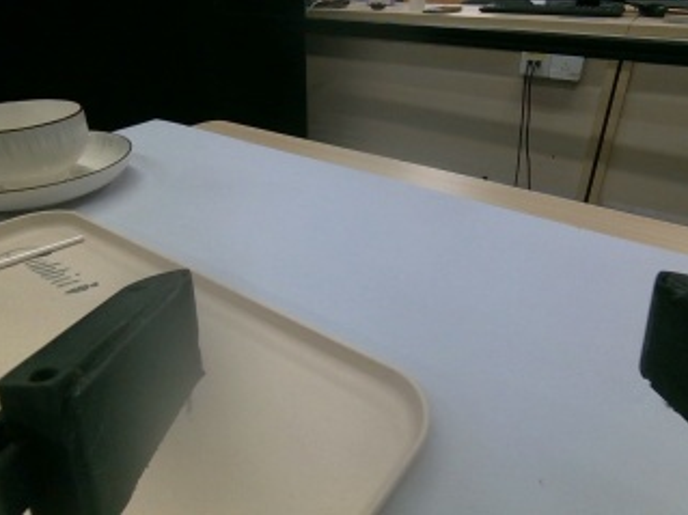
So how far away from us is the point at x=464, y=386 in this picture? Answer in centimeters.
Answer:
23.9 cm
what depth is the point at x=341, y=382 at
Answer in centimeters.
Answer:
24.2 cm
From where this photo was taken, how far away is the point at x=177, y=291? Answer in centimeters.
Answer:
8.3 cm
